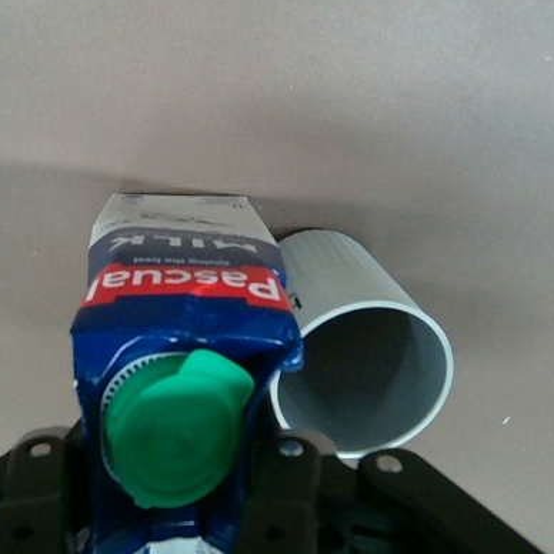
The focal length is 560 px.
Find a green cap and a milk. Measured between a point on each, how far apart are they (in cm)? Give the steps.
Green cap: at (174, 429), depth ≈ 11.4 cm
Milk: at (182, 340), depth ≈ 11.8 cm
Difference in the image plane ≈ 1.7 cm
Depth difference = 11.8 - 11.4 = 0.4 cm
Straight-line distance = √(difference in the image plane² + depth difference²) = √(1.7² + 0.4²) = 1.7 cm
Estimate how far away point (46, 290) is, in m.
0.31
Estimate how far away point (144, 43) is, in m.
0.28
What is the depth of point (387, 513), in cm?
10.1
